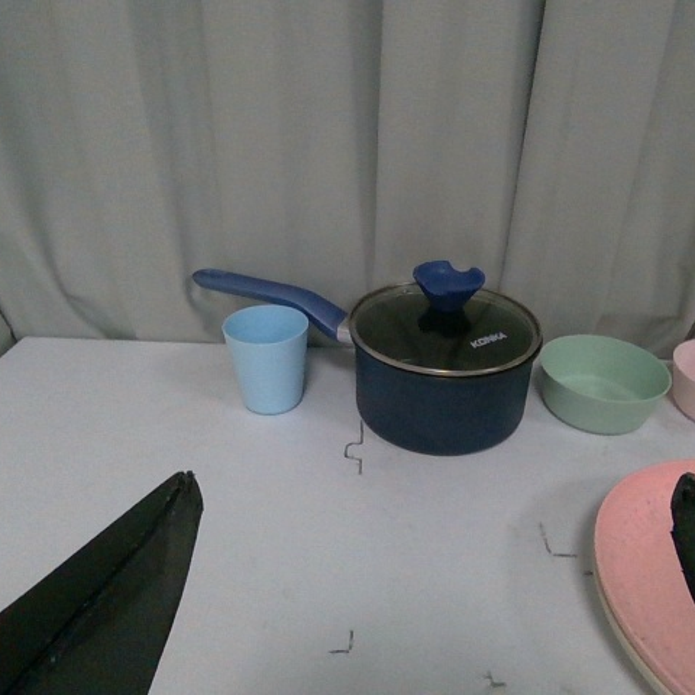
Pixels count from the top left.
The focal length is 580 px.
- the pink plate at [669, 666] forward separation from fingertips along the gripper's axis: 11.8 cm
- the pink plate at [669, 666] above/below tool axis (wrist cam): 25.0 cm down
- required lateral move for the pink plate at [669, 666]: right
